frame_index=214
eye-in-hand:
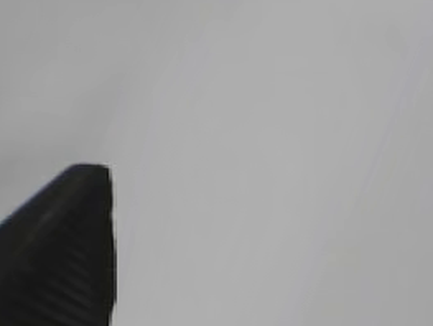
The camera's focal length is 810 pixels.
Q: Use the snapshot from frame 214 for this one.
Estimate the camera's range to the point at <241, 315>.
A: 0.480 m
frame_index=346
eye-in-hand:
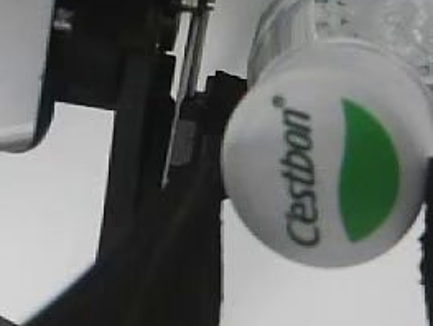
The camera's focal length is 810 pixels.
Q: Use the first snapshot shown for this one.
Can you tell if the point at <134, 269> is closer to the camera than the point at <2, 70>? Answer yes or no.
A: Yes
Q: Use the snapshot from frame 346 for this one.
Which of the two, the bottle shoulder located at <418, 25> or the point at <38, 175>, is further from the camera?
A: The point at <38, 175>
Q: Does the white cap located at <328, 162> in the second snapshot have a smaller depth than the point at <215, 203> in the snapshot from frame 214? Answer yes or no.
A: Yes
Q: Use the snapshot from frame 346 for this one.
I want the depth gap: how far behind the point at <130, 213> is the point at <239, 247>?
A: 0.096 m
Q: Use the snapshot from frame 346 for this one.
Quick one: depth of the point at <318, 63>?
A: 0.114 m
